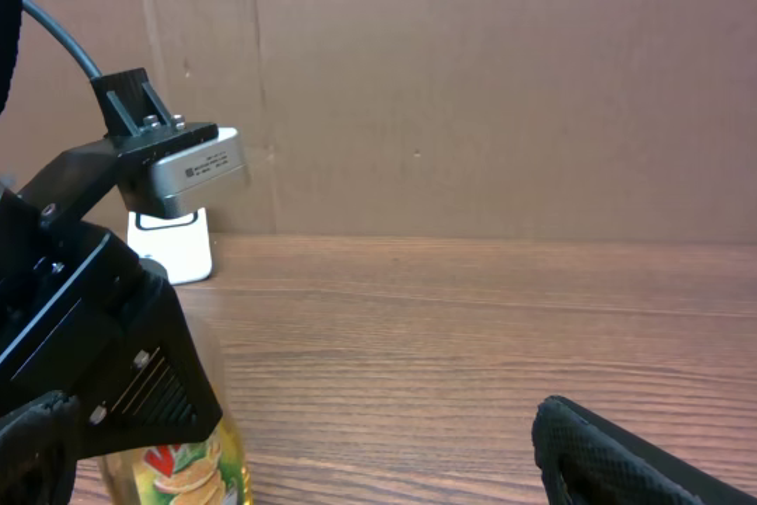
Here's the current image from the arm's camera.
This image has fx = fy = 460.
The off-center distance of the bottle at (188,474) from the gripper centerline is 5.5 cm left.
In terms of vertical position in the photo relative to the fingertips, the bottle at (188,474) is further down.
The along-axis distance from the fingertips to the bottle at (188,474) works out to 6.4 cm.
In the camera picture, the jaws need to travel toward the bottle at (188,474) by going down.
